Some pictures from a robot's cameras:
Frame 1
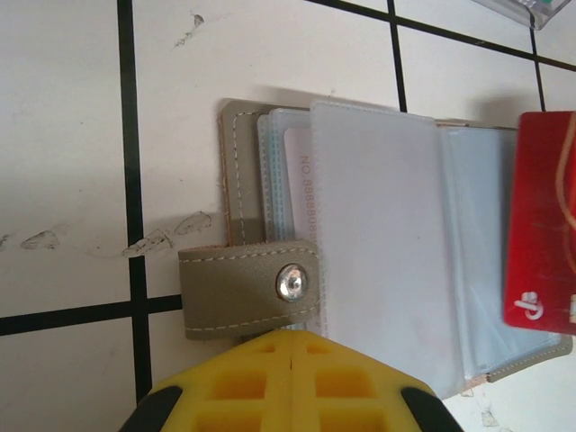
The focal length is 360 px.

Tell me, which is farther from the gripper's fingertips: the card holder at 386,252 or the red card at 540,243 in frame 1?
red card
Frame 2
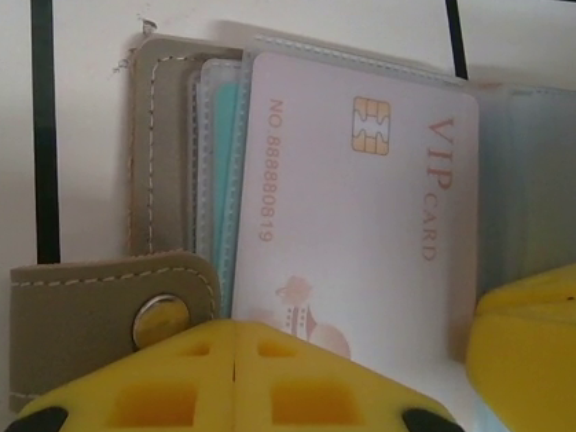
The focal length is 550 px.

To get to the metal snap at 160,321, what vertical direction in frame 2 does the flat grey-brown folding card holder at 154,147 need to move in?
down
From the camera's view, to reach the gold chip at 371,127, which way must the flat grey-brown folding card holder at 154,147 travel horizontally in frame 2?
right
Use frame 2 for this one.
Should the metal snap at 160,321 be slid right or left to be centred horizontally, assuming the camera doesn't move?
right
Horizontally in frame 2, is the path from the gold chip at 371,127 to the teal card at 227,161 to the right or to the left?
left
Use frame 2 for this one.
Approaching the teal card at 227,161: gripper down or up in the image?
up
